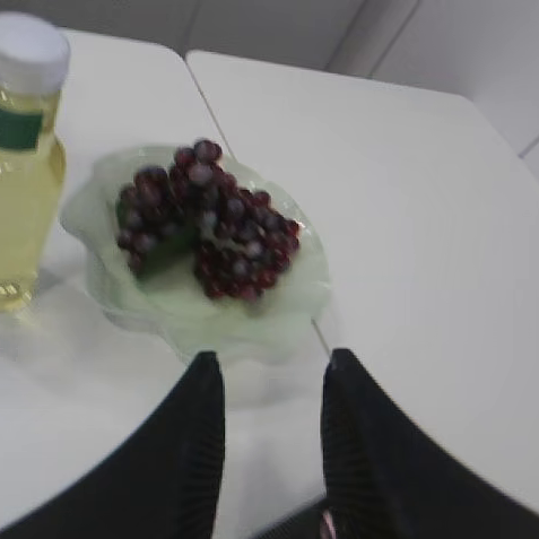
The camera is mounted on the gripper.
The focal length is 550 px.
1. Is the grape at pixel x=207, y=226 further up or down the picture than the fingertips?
Up
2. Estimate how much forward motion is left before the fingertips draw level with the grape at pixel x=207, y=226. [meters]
Approximately 0.315 meters
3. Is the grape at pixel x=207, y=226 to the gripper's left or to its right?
Left
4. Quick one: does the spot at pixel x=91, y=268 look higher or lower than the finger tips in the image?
Higher
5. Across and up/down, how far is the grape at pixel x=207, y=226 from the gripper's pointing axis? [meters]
Left by 0.047 meters, then down by 0.093 meters
